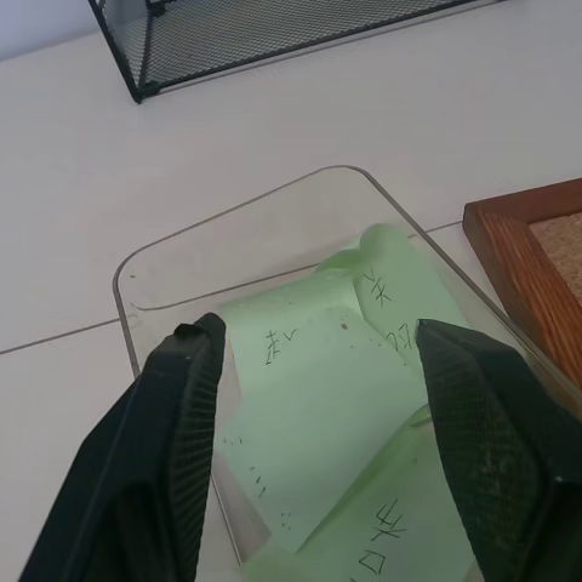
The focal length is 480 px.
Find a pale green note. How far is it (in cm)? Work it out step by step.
Position in the image: (301, 437)
Edge pixels: (247, 496), (384, 340)
Span in the image = sqrt((384 - 247)**2 + (496 - 340)**2) = 208 px
Actual span ~ 7.5 cm
Depth = focal length * actual span / span in the image = 480 * 7.5 / 208 = 17.3 cm
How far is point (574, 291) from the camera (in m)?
0.18
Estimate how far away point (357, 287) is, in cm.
19.9
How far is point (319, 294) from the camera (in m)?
0.20
